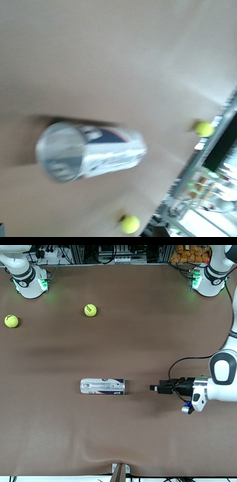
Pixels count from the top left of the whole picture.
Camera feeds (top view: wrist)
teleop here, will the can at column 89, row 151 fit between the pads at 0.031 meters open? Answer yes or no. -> No
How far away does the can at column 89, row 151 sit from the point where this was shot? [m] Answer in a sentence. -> It's roughly 0.301 meters from the lens.
